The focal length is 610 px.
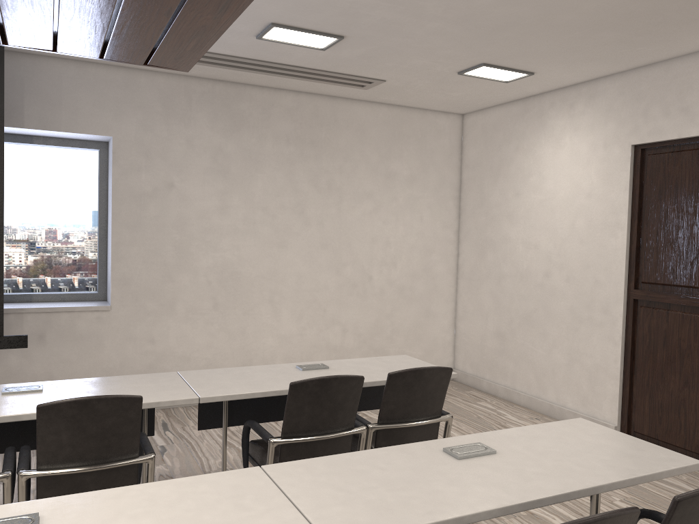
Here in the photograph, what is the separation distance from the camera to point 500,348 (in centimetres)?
606

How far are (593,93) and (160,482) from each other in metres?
4.60

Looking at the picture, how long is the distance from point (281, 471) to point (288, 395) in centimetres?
68

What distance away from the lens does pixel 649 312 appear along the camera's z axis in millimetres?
4618

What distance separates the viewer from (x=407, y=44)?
13.9 ft

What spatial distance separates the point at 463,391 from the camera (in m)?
6.21

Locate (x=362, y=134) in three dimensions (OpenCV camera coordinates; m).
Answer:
(0.13, -1.29, 6.10)

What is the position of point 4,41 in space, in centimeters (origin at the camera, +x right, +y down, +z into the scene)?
(-170, -108, 297)

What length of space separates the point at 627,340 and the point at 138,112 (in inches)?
174

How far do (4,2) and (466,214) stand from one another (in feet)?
16.2

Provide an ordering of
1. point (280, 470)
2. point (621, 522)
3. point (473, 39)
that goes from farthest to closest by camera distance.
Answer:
point (473, 39)
point (280, 470)
point (621, 522)

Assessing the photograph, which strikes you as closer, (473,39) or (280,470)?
(280,470)

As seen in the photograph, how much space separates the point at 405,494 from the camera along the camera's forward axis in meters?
1.87

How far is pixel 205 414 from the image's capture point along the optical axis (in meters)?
3.47

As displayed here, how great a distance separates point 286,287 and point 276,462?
304 centimetres

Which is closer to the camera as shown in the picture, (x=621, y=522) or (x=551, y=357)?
(x=621, y=522)

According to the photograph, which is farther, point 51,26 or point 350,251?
point 350,251

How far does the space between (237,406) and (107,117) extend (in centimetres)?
287

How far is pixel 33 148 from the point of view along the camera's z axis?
5177 mm

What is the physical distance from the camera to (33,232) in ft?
17.1

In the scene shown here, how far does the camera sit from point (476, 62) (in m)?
4.65

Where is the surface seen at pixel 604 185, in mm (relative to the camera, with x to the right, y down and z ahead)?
(2081, -629, 4941)

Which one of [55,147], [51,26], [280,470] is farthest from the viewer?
[55,147]
